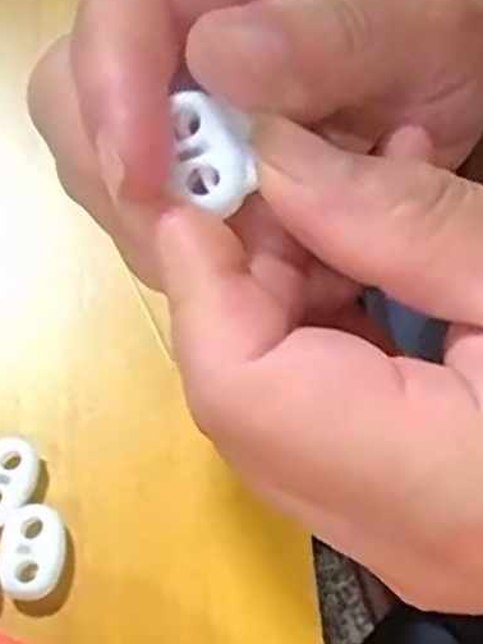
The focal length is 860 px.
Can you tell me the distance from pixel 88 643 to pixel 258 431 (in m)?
0.111

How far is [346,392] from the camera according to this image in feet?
0.379

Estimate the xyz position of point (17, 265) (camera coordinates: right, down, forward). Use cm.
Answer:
(-7.5, -1.9, 29.1)

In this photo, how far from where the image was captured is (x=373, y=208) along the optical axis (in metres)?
0.129

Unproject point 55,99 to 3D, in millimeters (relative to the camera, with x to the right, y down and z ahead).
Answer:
(-33, -40, 154)

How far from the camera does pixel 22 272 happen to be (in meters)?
0.292

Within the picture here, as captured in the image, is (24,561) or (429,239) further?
(24,561)

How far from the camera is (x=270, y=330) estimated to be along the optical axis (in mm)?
121

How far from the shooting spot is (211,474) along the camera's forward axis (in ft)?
0.719

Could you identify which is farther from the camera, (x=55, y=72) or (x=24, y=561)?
(x=24, y=561)

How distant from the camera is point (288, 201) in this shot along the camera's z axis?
0.433ft

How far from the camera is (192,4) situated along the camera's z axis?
0.148 metres

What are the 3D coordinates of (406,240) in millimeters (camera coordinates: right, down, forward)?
(25, -12, 127)

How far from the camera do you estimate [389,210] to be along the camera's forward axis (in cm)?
12.9

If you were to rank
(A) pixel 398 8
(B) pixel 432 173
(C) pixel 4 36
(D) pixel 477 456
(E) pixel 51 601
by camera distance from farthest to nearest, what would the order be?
1. (C) pixel 4 36
2. (E) pixel 51 601
3. (A) pixel 398 8
4. (B) pixel 432 173
5. (D) pixel 477 456

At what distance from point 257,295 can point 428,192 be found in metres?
0.031

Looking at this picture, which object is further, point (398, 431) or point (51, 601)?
point (51, 601)

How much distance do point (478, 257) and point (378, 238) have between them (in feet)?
0.050

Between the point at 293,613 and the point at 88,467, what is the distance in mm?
64

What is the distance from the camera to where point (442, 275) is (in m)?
0.127

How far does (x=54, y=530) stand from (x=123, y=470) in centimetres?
2.3

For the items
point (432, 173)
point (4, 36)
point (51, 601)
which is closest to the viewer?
point (432, 173)
